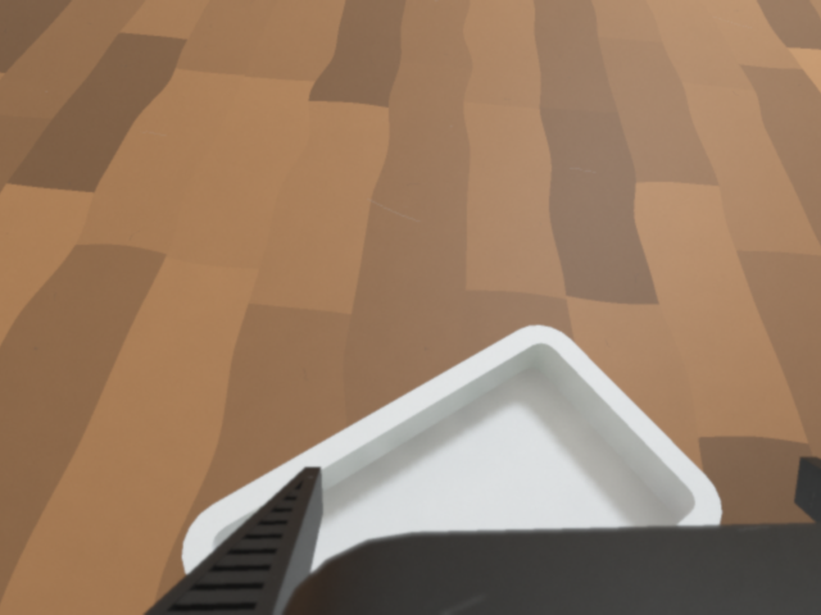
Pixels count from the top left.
Determine if the spot at pixel (294, 231) is positioned left of the end effector. Return a boolean. Answer: true
fingertips to the tray at (489, 458), forward component along the approach axis only? Answer: 69 mm
How far left/right must the TCP travel to sit in line with the tray at (489, 458)? Answer: left by 6 mm
In the wrist-mounted camera's picture, how far above or below the tool's aim does the spot at pixel (294, 231) appear? Answer: up by 45 mm
How close are the fingertips to the spot at pixel (164, 440), distance-wise? Answer: 142 mm
Give me the range from the camera to the spot at pixel (294, 231). Answer: 272 mm
